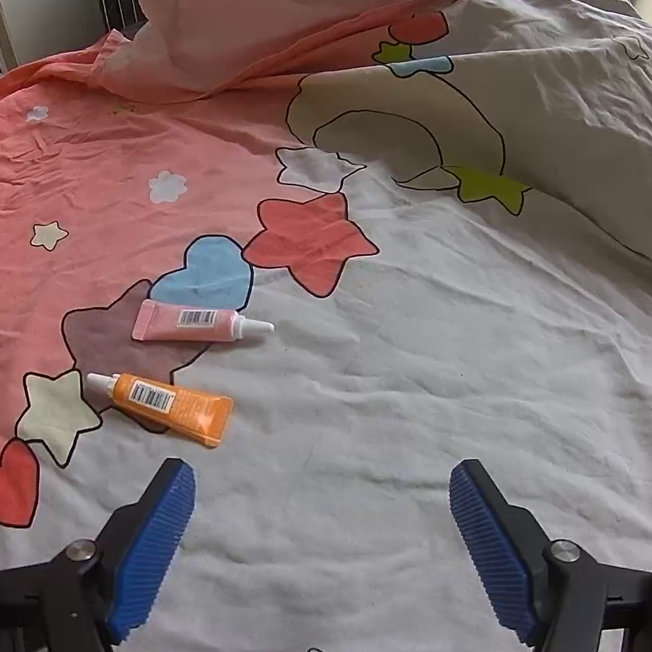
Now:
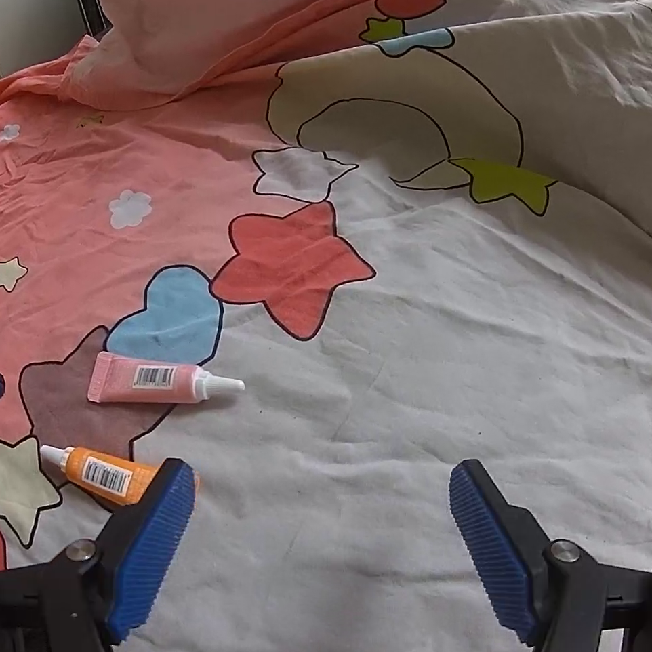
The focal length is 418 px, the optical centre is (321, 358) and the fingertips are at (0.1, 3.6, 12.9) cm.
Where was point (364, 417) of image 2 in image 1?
[369, 357]
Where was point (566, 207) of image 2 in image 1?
[538, 209]
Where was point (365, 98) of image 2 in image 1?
[373, 110]
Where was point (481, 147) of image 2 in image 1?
[469, 157]
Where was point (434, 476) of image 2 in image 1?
[425, 405]
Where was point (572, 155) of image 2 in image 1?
[545, 167]
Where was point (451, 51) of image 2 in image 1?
[450, 76]
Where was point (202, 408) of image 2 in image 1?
[236, 346]
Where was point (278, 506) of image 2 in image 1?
[299, 424]
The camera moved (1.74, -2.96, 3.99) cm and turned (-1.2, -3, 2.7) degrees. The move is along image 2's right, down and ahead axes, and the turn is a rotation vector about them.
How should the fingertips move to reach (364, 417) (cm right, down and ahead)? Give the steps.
Same point in image 1: (369, 357)
Lens distortion: small
With the camera's turn undone = (369, 357) rotated by (1.2, 3, -2.7) degrees = (391, 345)
Disparity in y = 345 - 417 = -72 px
Pixels from centre = 345 - 358 = -13 px
Depth = (focal length × move down - pixels from centre × move ahead) / disparity = (418 × (-2.96) - (-13) × 3.99) / (-72) = (-1237.28 - (-51.87)) / (-72) = -1185.41 / (-72) = 16.5 cm
Right of the camera = (x - centre x) × depth / focal length = (364 - 321) × 16.5 / 418 = 1.7 cm
Down from the camera = (y - centre y) × depth / focal length = (417 - 358) × 16.5 / 418 = 2.3 cm
Offset = (right, down, depth) - fingertips = (1.7, 2.3, 16.5) - (0.1, 3.6, 12.9) = (1.6, -1.3, 3.6) cm
Would closing now pinch that exact spot? no
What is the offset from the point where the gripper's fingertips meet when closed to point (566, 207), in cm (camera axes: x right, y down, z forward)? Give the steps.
Same point in image 1: (538, 209)
Lens distortion: too large to triangulate
Depth ≈ 20.5 cm
Right of the camera ≈ 14.5 cm
Down from the camera ≈ -9.0 cm
Offset = (right, down, depth) - fingertips = (14.5, -9.0, 20.5) - (0.1, 3.6, 12.9) = (14.4, -12.6, 7.6) cm
Would closing now pinch that exact spot? no
